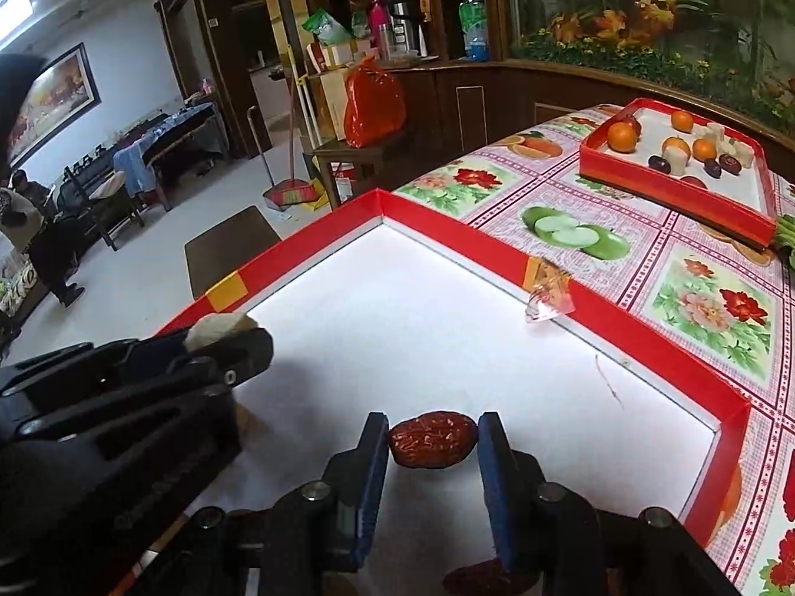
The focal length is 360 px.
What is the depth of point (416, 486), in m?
0.14
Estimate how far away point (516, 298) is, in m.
0.20
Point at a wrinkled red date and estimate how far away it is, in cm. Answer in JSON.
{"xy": [433, 440], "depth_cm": 11.0}
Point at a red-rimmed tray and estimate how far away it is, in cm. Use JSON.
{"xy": [721, 211], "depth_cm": 21.9}
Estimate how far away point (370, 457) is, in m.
0.09
